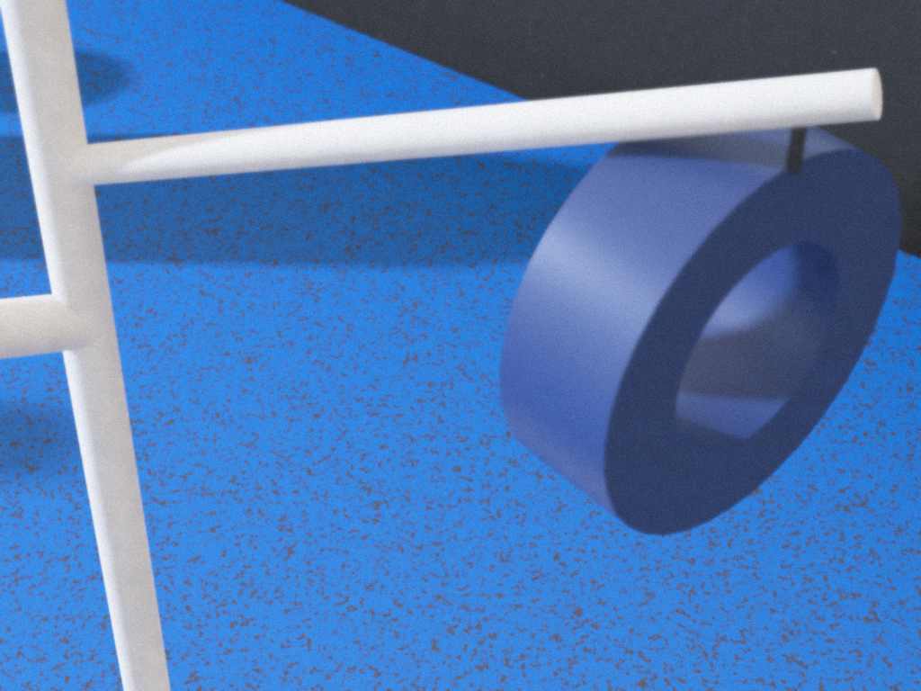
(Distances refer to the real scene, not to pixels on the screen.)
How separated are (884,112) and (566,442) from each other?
60.4cm

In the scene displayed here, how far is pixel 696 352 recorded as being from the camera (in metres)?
0.243

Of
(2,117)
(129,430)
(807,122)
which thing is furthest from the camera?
(2,117)

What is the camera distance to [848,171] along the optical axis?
0.699 ft

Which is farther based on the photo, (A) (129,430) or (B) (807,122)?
(A) (129,430)

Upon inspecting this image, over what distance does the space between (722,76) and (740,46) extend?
0.020 m

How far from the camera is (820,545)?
23.76 inches

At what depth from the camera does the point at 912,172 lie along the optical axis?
783 mm

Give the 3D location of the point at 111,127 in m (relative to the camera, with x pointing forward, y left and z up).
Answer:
(0.811, 0.168, 0.105)

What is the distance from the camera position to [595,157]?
0.795 metres

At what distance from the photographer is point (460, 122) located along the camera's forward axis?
213 mm

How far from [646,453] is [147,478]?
436 mm

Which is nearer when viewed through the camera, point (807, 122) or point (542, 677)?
point (807, 122)

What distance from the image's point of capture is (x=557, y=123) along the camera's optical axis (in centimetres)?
20.7

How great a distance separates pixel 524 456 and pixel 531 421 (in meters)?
0.422

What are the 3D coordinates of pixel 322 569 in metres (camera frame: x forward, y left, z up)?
(0.592, 0.049, -0.079)

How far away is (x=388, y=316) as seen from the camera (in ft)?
2.302

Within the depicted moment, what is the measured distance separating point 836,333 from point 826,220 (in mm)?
24

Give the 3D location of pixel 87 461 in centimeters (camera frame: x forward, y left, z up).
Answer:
(27.6, 6.1, -1.9)

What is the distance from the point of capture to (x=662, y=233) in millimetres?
200

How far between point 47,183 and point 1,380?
446 millimetres

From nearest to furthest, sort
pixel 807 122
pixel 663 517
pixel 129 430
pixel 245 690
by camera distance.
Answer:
pixel 807 122
pixel 663 517
pixel 129 430
pixel 245 690
